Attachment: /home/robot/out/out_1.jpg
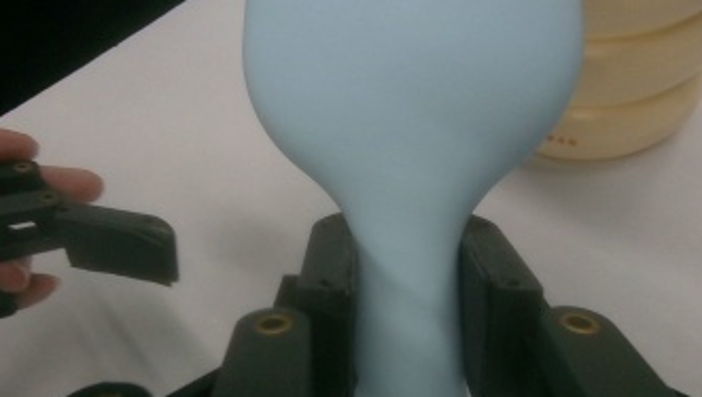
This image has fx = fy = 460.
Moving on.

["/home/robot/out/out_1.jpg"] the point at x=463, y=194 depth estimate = 88 mm
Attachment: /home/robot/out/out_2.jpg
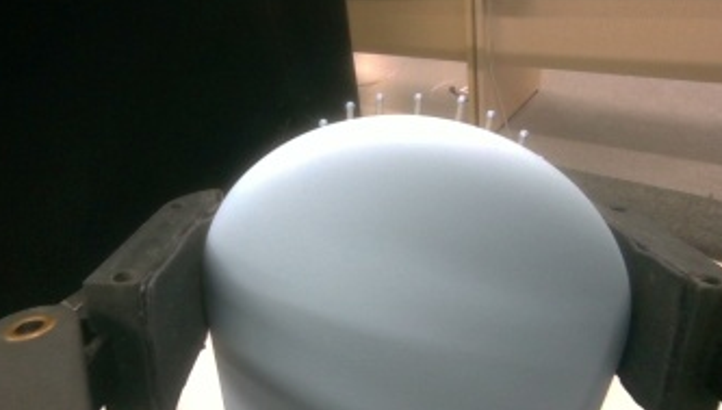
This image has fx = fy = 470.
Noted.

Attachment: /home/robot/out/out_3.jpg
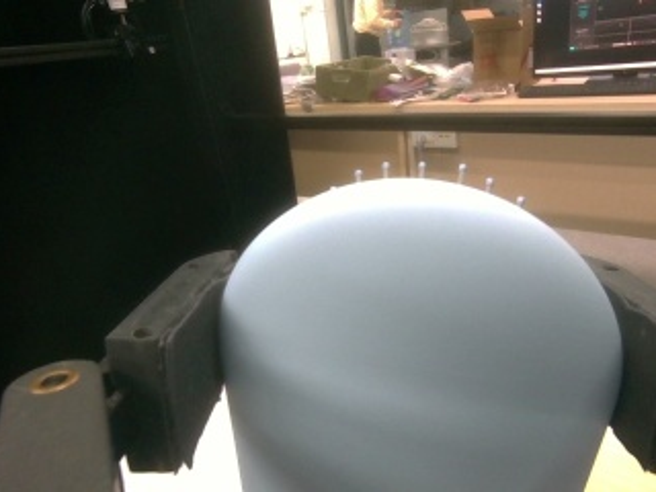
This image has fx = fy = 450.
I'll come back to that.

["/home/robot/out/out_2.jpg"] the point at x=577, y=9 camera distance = 1430 mm
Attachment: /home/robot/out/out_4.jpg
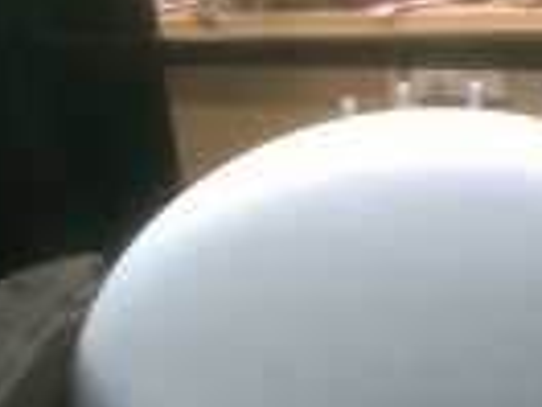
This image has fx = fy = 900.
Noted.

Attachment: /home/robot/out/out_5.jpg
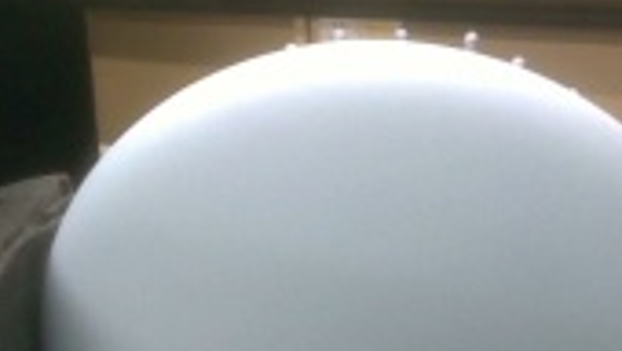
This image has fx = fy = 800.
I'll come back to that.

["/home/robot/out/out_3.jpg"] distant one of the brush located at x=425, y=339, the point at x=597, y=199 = The point at x=597, y=199
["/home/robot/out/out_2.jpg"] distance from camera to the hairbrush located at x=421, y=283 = 74 mm
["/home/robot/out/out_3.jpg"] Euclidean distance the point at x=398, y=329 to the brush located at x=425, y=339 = 5 mm
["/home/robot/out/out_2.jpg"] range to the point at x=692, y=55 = 1334 mm
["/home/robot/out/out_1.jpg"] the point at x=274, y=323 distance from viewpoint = 70 mm
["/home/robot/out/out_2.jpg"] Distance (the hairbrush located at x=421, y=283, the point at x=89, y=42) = 1265 mm
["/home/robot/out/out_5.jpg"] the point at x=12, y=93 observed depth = 1285 mm
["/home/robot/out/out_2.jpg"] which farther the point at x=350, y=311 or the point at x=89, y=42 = The point at x=89, y=42
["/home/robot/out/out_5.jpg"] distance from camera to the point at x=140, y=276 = 76 mm
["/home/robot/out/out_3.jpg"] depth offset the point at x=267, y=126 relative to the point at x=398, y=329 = 1281 mm
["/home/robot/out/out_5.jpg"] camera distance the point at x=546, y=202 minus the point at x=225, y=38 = -1639 mm
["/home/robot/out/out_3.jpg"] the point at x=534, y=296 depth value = 71 mm
